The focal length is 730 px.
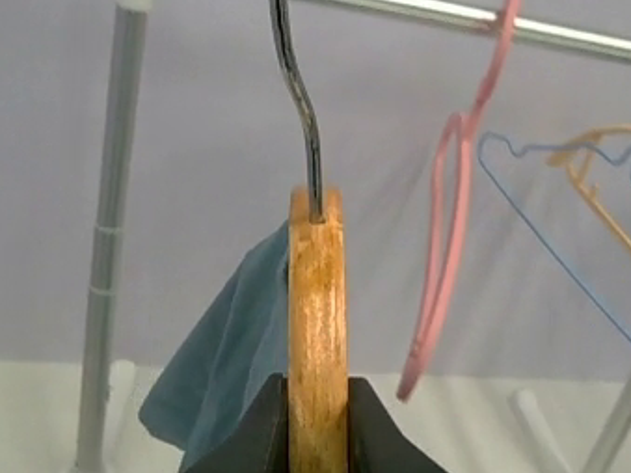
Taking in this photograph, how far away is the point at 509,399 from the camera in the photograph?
38.50 inches

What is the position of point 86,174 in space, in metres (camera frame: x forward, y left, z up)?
(0.751, 0.233, 0.062)

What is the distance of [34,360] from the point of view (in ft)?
2.815

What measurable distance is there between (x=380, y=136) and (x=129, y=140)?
0.334 m

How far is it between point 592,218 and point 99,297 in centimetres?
61.2

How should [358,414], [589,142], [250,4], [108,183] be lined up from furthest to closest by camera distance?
[589,142] > [250,4] > [108,183] > [358,414]

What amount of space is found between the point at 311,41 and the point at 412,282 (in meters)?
0.327

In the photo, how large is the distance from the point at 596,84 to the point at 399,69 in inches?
9.02

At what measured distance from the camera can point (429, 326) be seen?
16.85 inches

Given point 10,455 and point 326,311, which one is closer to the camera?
point 326,311

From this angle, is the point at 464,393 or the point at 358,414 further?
the point at 464,393

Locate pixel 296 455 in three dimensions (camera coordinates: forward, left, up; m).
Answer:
(0.125, 0.003, -0.039)

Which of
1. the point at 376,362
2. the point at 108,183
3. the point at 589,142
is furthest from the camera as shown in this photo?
the point at 376,362

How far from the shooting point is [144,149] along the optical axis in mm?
748

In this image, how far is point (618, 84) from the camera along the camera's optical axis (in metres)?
0.811

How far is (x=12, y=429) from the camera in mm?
763

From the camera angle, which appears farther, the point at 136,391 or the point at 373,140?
the point at 136,391

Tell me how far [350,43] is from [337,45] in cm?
1.3

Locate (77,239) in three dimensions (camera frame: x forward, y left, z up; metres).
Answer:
(0.786, 0.255, -0.004)

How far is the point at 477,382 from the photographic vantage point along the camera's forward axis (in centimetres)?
99.7

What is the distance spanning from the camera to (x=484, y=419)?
3.046 ft

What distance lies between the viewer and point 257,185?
79.3cm

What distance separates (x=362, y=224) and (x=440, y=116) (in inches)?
5.89
